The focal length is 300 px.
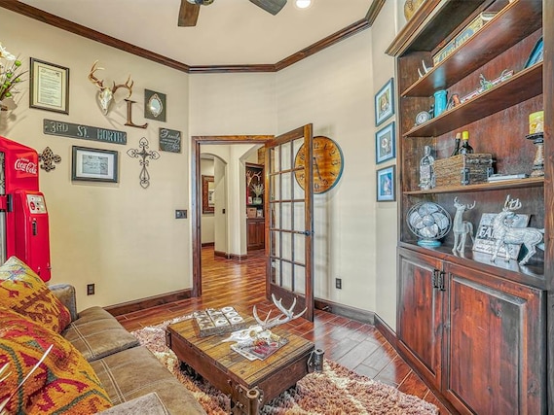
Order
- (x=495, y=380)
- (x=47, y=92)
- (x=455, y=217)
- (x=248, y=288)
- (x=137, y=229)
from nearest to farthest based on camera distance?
(x=495, y=380) < (x=455, y=217) < (x=47, y=92) < (x=137, y=229) < (x=248, y=288)

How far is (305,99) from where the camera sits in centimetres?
347

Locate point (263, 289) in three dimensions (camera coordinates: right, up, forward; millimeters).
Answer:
(-198, -1143, 4136)

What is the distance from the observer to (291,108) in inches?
142

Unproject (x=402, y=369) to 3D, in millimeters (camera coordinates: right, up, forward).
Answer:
(865, -1126, 2095)

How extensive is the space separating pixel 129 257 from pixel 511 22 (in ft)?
11.6

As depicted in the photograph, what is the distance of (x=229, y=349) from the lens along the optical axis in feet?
5.00

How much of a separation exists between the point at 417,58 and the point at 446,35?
0.23 metres

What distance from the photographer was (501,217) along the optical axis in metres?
1.57

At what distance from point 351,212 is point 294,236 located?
67 cm

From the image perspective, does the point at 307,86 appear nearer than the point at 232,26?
No

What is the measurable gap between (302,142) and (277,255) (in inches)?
52.5

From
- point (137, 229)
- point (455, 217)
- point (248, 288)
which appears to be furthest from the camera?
point (248, 288)

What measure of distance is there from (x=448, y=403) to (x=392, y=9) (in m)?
2.83

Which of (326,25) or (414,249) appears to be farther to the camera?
(326,25)

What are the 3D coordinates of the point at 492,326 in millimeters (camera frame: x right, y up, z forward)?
(969, -537, 1386)

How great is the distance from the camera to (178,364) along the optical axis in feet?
6.50

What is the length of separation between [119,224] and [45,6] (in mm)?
2096

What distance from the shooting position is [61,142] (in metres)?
2.74

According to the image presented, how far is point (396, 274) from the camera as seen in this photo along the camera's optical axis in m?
2.36

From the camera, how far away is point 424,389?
1.88 metres

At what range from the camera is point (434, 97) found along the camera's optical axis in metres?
2.19

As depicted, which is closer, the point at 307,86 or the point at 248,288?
the point at 307,86
